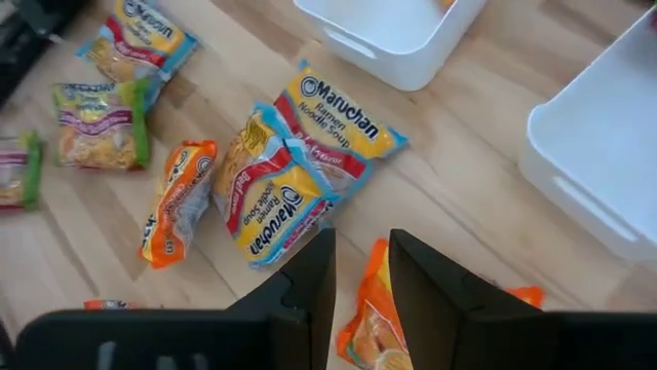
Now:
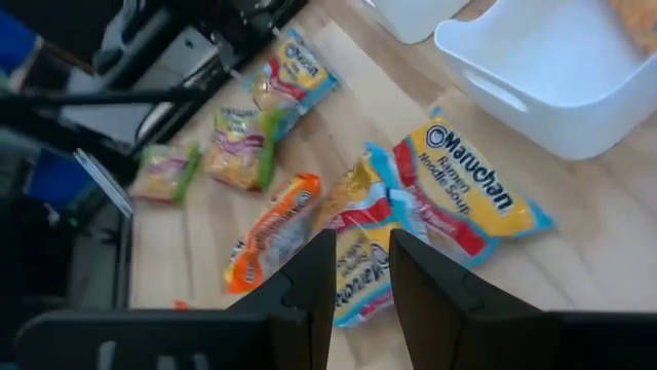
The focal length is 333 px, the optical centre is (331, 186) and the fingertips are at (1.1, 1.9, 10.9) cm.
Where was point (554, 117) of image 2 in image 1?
[397, 62]
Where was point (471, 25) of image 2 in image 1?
out of view
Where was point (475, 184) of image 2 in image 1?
[349, 122]
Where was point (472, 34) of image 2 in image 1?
out of view
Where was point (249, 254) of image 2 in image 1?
[164, 228]
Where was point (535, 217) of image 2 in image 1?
[394, 138]
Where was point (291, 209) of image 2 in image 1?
[195, 176]
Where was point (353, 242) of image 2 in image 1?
[263, 191]
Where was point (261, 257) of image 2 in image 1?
[174, 228]
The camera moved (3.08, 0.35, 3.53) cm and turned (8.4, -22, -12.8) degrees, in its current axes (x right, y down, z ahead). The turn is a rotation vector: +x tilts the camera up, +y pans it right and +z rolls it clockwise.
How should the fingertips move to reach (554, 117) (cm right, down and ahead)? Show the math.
In image 1: (397, 62)
Lens distortion: small
Without the rotation = (397, 62) rotated by (-8.4, 22, 12.8) degrees = (568, 133)
Disparity in y = 133 − 117 = 16 px
Pixels from centre = 133 − 186 = -53 px
Depth = (focal length × move down − pixels from centre × move ahead) ÷ disparity = (333 × 0.35 − (-53) × 3.53) ÷ 16 = (116.55 − (-187.09)) ÷ 16 = 303.64 ÷ 16 = 19.0 cm
Right of the camera ≈ 12.9 cm
Down from the camera ≈ -4.0 cm
Offset = (right, down, depth) − fingertips = (12.9, -4.0, 19.0) − (1.1, 1.9, 10.9) = (11.8, -5.9, 8.1) cm
Would the fingertips close on that exact spot? no
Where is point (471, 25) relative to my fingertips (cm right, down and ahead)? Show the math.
In image 1: out of view, so can't triangulate
Depth ≈ 27.4 cm
Right of the camera ≈ 11.6 cm
Down from the camera ≈ -13.5 cm
Offset = (right, down, depth) − fingertips = (11.6, -13.5, 27.4) − (1.1, 1.9, 10.9) = (10.5, -15.4, 16.5) cm
Would the fingertips close on that exact spot? no
